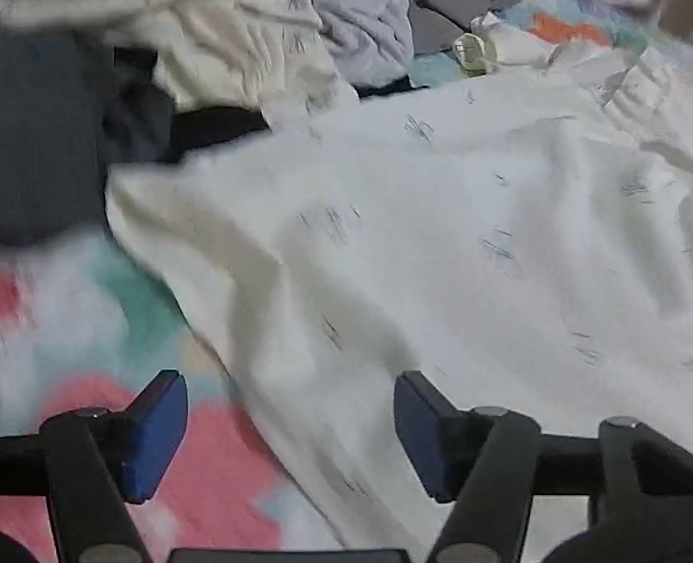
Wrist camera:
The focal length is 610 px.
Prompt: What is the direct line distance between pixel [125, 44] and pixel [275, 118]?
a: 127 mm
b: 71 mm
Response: a

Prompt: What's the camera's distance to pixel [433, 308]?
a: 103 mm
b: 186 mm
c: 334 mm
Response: c

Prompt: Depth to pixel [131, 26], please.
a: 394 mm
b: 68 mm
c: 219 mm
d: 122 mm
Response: a

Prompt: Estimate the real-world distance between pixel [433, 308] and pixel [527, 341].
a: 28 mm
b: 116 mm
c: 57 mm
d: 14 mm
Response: c

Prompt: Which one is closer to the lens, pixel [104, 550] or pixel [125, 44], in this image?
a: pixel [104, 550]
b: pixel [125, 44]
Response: a

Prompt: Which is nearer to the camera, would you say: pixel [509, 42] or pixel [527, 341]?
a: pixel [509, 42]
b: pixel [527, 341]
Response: b

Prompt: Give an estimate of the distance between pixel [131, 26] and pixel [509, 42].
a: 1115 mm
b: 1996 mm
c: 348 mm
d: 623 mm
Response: c

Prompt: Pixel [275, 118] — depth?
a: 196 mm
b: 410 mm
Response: b

